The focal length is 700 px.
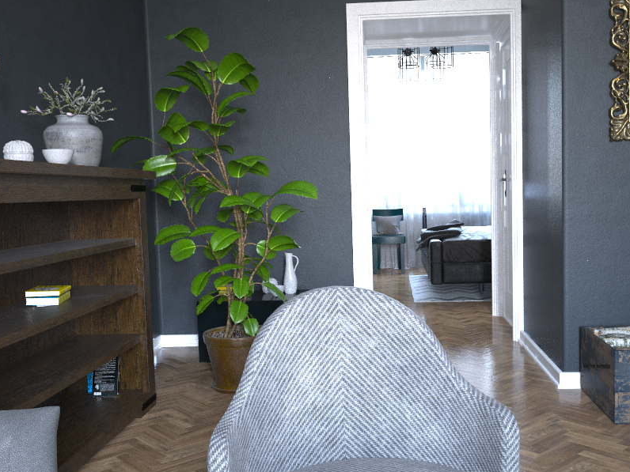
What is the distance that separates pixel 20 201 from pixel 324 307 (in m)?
1.21

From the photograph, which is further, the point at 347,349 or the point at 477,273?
the point at 477,273

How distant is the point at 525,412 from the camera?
10.5 ft

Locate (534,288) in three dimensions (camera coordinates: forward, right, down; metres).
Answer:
(4.26, 1.35, 0.33)

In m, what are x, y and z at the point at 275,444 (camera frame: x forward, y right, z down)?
(1.59, -0.09, 0.47)

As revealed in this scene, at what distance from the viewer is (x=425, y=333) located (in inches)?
64.5

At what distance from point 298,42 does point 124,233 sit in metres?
1.96

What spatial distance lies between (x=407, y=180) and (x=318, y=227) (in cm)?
457

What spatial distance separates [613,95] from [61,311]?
272cm

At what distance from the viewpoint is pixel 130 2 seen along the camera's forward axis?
4.56 m

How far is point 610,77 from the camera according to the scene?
344 cm

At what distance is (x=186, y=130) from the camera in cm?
365

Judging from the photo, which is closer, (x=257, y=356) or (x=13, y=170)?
(x=257, y=356)

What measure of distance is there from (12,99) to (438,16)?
8.96ft

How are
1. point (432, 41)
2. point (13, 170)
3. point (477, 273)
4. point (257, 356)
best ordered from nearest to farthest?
point (257, 356) < point (13, 170) < point (432, 41) < point (477, 273)

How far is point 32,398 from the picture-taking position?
2440 millimetres

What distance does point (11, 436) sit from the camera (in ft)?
4.60

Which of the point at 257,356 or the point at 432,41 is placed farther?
the point at 432,41

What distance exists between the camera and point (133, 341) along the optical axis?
337cm

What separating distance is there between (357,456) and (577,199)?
2.31 m

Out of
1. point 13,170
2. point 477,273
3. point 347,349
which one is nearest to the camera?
point 347,349

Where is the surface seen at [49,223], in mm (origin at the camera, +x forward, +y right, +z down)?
(3323, -1229, -58)

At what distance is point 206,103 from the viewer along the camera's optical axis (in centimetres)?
482
